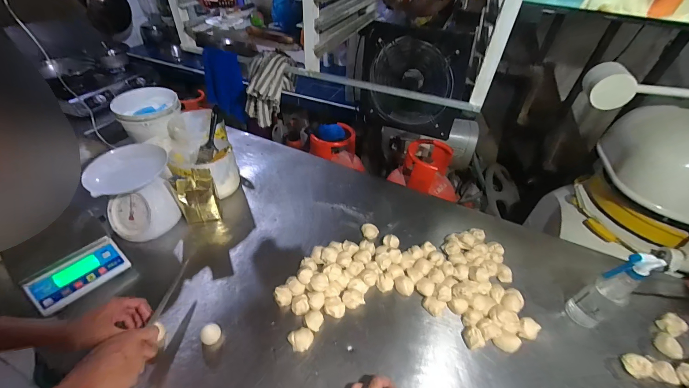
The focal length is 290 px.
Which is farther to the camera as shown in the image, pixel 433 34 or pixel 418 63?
pixel 418 63

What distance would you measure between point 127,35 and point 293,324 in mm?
2400

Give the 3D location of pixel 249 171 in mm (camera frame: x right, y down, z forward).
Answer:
(-335, -80, 1039)

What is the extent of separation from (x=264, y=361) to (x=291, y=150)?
0.738 meters

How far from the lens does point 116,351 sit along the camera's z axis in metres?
0.493

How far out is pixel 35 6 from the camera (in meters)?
1.617

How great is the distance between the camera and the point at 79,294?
2.137 feet

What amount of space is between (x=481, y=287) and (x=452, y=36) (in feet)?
2.264

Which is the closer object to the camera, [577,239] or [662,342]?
[662,342]

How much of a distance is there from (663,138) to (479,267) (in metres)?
0.702

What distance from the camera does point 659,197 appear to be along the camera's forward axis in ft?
2.923

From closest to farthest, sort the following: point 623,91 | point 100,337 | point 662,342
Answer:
point 100,337
point 662,342
point 623,91

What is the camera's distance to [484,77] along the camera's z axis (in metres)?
0.553

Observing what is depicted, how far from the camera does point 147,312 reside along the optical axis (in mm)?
618

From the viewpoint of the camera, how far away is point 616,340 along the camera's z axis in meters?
0.653

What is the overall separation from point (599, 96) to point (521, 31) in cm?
85.9

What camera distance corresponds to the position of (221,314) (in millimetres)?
679

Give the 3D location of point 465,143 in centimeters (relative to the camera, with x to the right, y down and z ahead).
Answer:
(55.9, -23.5, 136.1)

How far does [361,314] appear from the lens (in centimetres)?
68.8

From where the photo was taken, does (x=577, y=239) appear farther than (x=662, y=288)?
Yes

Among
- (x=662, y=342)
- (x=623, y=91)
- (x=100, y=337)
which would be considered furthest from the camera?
(x=623, y=91)

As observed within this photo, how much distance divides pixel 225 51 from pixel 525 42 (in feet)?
4.730

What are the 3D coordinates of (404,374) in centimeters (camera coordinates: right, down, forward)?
(12.5, 37.4, 61.2)
